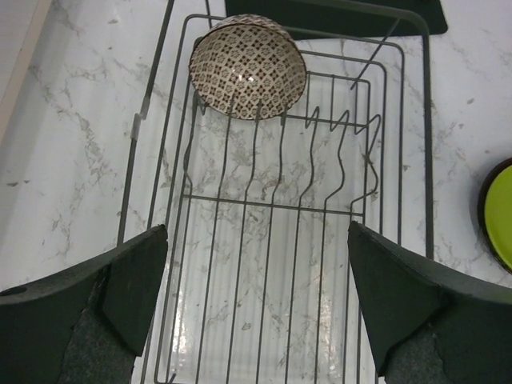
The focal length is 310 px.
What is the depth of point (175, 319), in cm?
34.1
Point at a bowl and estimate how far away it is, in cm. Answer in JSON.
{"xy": [248, 67], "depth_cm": 32.4}
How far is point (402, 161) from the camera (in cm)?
39.2
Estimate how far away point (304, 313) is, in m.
0.354
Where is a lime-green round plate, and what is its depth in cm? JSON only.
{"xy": [498, 198], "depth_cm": 37.9}
